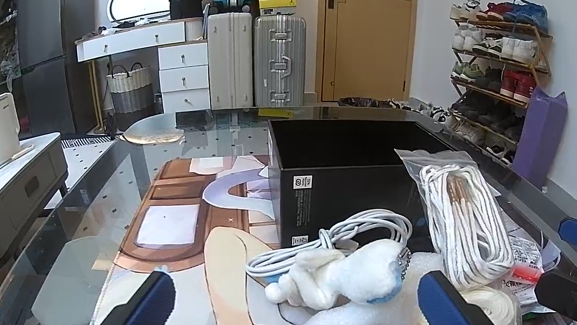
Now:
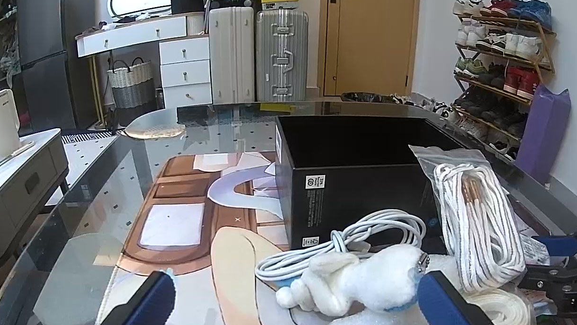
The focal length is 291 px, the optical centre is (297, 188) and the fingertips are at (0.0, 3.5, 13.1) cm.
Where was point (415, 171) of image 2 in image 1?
[400, 171]
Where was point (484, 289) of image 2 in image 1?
[472, 286]
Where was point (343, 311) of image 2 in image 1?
[328, 304]
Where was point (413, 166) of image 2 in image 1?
[398, 167]
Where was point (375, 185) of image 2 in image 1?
[362, 185]
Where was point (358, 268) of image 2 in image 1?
[342, 263]
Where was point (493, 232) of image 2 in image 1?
[480, 230]
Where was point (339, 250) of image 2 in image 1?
[326, 247]
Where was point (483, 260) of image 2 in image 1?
[470, 257]
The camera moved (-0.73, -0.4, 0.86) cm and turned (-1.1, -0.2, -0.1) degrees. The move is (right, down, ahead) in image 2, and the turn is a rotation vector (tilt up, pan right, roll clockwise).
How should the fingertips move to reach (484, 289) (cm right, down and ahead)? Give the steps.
Same point in image 1: (472, 286)
Lens distortion: too large to triangulate
Estimated depth ≈ 14.8 cm
Right of the camera ≈ 11.8 cm
Down from the camera ≈ 6.4 cm
Offset = (right, down, depth) - fingertips = (11.8, 6.4, 14.8) - (0.0, 3.5, 13.1) = (11.8, 2.9, 1.7) cm
Would the fingertips close on that exact spot? no
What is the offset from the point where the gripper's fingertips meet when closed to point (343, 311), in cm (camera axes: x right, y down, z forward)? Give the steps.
Same point in image 1: (328, 304)
Lens distortion: too large to triangulate
Estimated depth ≈ 14.4 cm
Right of the camera ≈ 2.4 cm
Down from the camera ≈ 6.5 cm
Offset = (right, down, depth) - fingertips = (2.4, 6.5, 14.4) - (0.0, 3.5, 13.1) = (2.4, 3.0, 1.3) cm
Would the fingertips close on that exact spot? no
